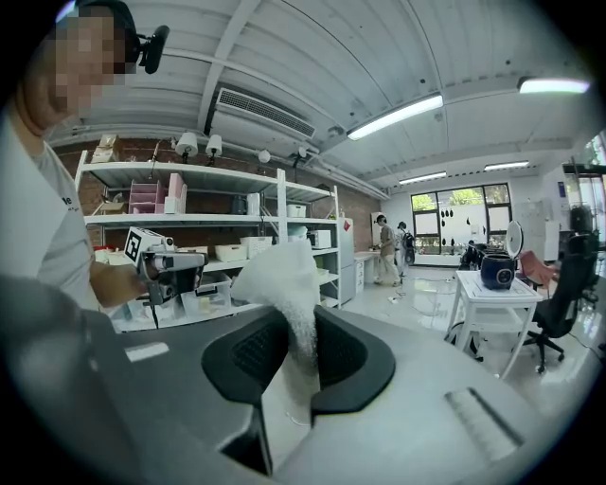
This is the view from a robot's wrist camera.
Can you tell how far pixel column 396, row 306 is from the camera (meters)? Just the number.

1.987

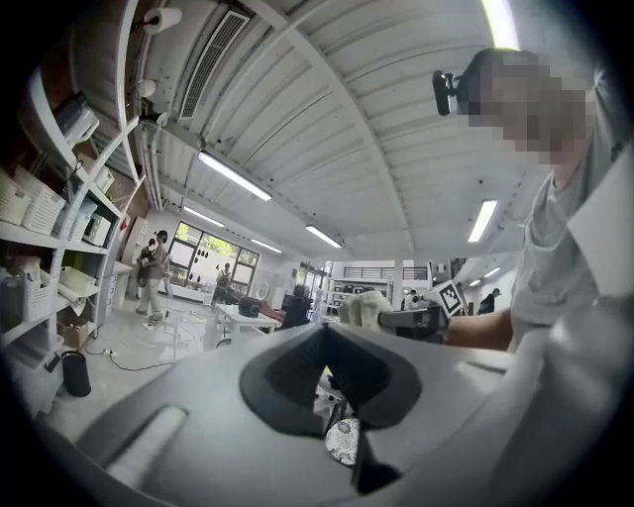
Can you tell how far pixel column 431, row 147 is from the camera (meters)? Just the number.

1.243

